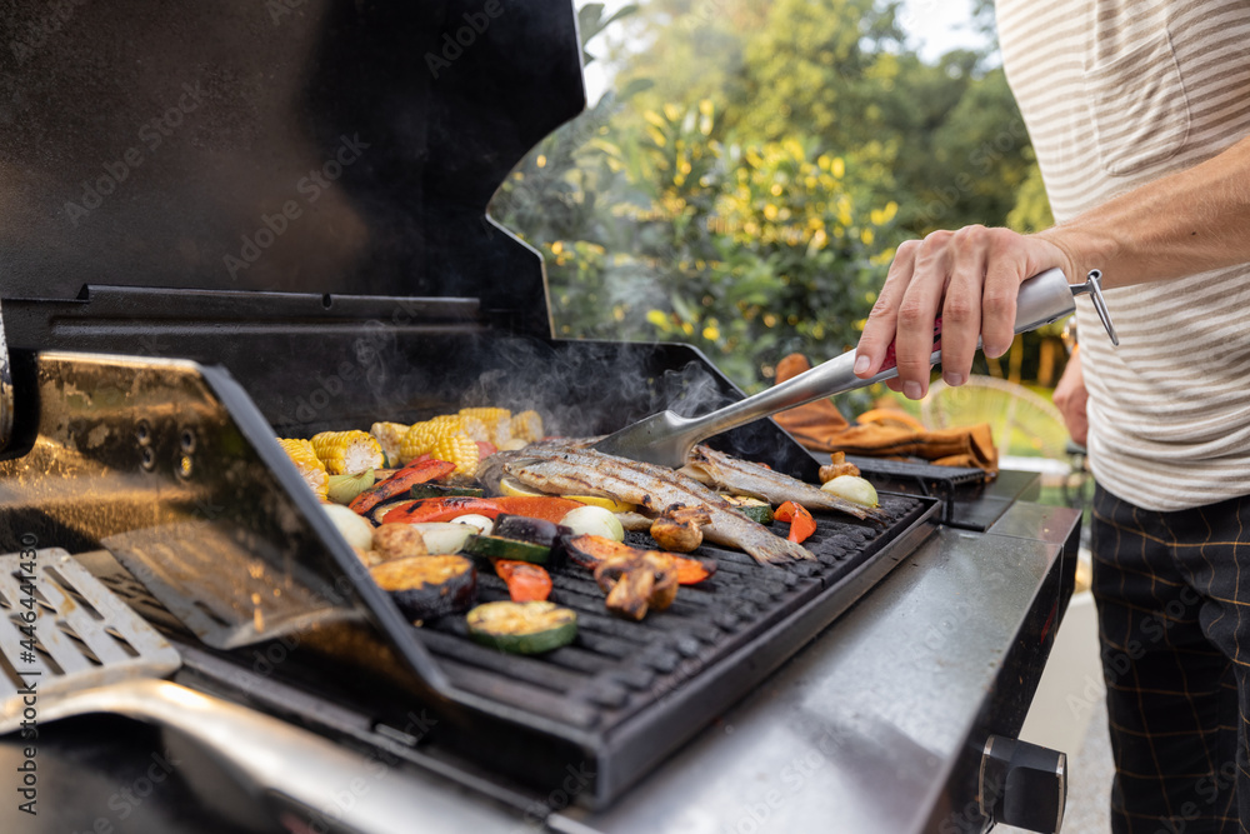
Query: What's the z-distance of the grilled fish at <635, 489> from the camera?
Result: 588 millimeters
